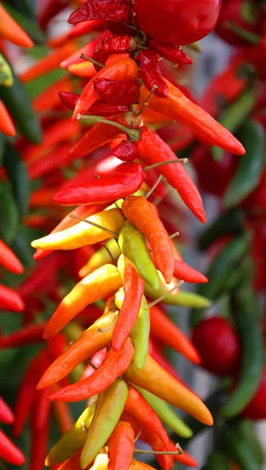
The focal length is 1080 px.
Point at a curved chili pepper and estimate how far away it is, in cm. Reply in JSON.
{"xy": [192, 118], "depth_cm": 72.0}
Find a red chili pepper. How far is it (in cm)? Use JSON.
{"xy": [104, 187], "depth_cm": 69.1}
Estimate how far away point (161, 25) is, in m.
0.700
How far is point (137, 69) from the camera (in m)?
0.718
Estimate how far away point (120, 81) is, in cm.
70.1
